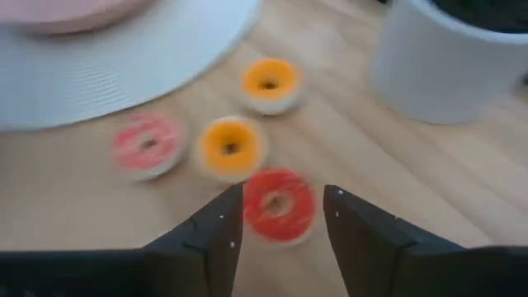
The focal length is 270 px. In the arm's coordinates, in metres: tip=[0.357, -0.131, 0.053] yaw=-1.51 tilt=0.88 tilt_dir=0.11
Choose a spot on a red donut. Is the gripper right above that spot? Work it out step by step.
Red donut: at (278, 205)
Where the gripper would land: (286, 226)
Offset right in the image ≈ -0.004 m
Offset up in the image ≈ 0.012 m
Image right, in the arm's axes = (cos(yaw), sin(yaw)) = (cos(-1.51), sin(-1.51)) = (0.061, -0.998)
Image up, in the arm's axes = (-sin(yaw), cos(yaw)) = (0.998, 0.061)
Move = offset right · image right + offset up · image up = -0.004 · (0.061, -0.998) + 0.012 · (0.998, 0.061) = (0.012, 0.005) m
Target = tip + move = (0.357, -0.131) + (0.012, 0.005) = (0.369, -0.126) m
Length of the move = √(0.012² + 0.005²) = 0.013 m
Lined up (within 0.02 m)? 0.013 < 0.02, so yes
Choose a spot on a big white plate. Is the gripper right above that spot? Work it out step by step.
Big white plate: at (124, 62)
Where the gripper would land: (286, 226)
Offset right in the image ≈ -0.139 m
Offset up in the image ≈ 0.150 m
Image right, in the arm's axes = (cos(yaw), sin(yaw)) = (cos(-1.51), sin(-1.51)) = (0.061, -0.998)
Image up, in the arm's axes = (-sin(yaw), cos(yaw)) = (0.998, 0.061)
Move = offset right · image right + offset up · image up = -0.139 · (0.061, -0.998) + 0.150 · (0.998, 0.061) = (0.141, 0.148) m
Target = tip + move = (0.357, -0.131) + (0.141, 0.148) = (0.498, 0.017) m
Length of the move = √(0.141² + 0.148²) = 0.204 m
Lined up (within 0.02 m)? 0.204 ≥ 0.02, so no
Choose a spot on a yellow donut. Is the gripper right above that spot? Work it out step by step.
Yellow donut: at (230, 148)
Where the gripper would land: (286, 226)
Offset right in the image ≈ -0.035 m
Offset up in the image ≈ 0.051 m
Image right, in the arm's axes = (cos(yaw), sin(yaw)) = (cos(-1.51), sin(-1.51)) = (0.061, -0.998)
Image up, in the arm's axes = (-sin(yaw), cos(yaw)) = (0.998, 0.061)
Move = offset right · image right + offset up · image up = -0.035 · (0.061, -0.998) + 0.051 · (0.998, 0.061) = (0.049, 0.038) m
Target = tip + move = (0.357, -0.131) + (0.049, 0.038) = (0.406, -0.093) m
Length of the move = √(0.049² + 0.038²) = 0.062 m
Lined up (within 0.02 m)? 0.062 ≥ 0.02, so no
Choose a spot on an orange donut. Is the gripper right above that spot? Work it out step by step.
Orange donut: at (269, 83)
Where the gripper would land: (286, 226)
Offset right in the image ≈ -0.009 m
Offset up in the image ≈ 0.105 m
Image right, in the arm's axes = (cos(yaw), sin(yaw)) = (cos(-1.51), sin(-1.51)) = (0.061, -0.998)
Image up, in the arm's axes = (-sin(yaw), cos(yaw)) = (0.998, 0.061)
Move = offset right · image right + offset up · image up = -0.009 · (0.061, -0.998) + 0.105 · (0.998, 0.061) = (0.104, 0.015) m
Target = tip + move = (0.357, -0.131) + (0.104, 0.015) = (0.461, -0.116) m
Length of the move = √(0.104² + 0.015²) = 0.105 m
Lined up (within 0.02 m)? 0.105 ≥ 0.02, so no
